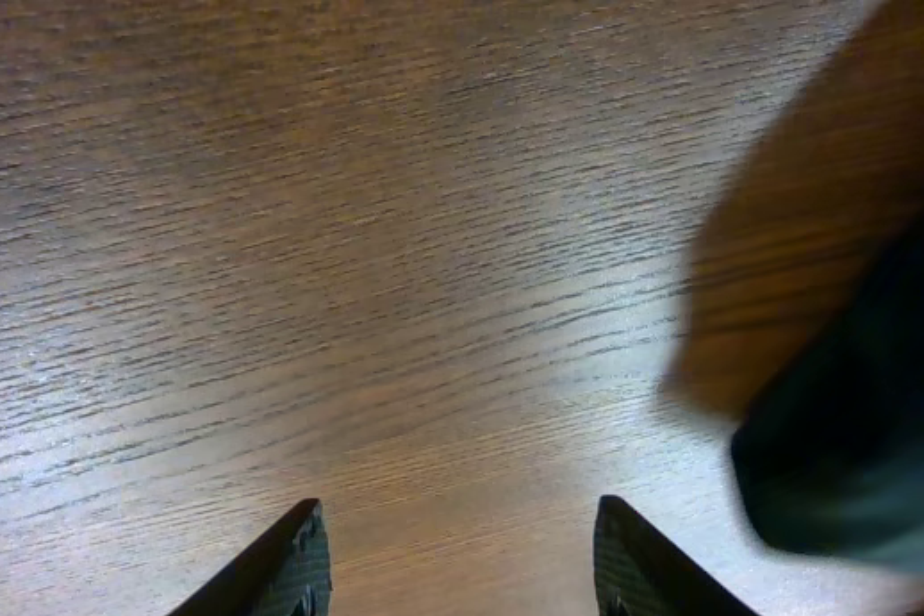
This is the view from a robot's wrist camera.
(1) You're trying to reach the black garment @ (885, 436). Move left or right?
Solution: Right
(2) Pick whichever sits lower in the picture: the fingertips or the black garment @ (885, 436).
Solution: The fingertips
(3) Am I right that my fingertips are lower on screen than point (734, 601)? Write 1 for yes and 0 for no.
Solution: 0
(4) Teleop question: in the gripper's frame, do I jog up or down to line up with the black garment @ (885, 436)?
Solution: Down
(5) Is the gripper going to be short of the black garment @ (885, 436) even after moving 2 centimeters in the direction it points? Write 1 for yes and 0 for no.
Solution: 1
